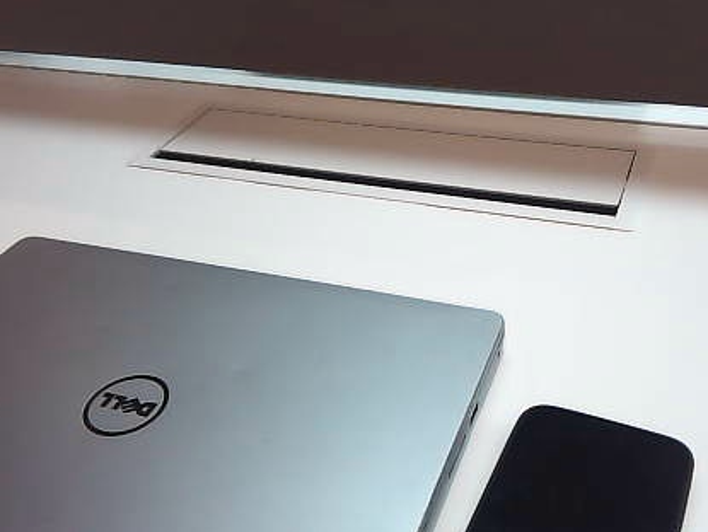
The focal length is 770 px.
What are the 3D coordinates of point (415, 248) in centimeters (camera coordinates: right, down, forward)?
(4.0, -1.2, 50.4)

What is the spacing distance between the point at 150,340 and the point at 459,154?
28.5 centimetres

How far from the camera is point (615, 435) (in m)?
0.341

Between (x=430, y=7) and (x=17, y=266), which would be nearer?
(x=17, y=266)

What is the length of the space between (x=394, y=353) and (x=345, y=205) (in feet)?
0.614

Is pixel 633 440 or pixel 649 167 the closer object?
pixel 633 440

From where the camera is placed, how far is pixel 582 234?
1.619 ft

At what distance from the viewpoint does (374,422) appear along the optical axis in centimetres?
35.8

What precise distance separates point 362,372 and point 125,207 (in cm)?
28.3

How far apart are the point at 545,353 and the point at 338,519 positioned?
0.500ft

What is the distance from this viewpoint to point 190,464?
1.154 feet

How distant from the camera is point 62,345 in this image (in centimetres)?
43.4

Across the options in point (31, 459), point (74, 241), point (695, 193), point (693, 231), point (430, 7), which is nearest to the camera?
point (31, 459)

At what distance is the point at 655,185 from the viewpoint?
20.92 inches

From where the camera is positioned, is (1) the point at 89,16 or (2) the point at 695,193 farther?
(1) the point at 89,16

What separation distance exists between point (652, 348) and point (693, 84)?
256 mm

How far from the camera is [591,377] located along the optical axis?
38.8 cm

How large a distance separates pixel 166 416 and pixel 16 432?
0.232 feet

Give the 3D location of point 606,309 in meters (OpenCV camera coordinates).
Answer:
(0.144, 0.025, 0.430)

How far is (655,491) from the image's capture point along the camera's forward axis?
31.3cm

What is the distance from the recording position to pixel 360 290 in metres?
0.440

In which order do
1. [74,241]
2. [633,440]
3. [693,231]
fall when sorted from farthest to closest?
[74,241]
[693,231]
[633,440]

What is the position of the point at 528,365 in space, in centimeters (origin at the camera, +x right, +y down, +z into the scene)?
(9.2, 5.3, 40.1)
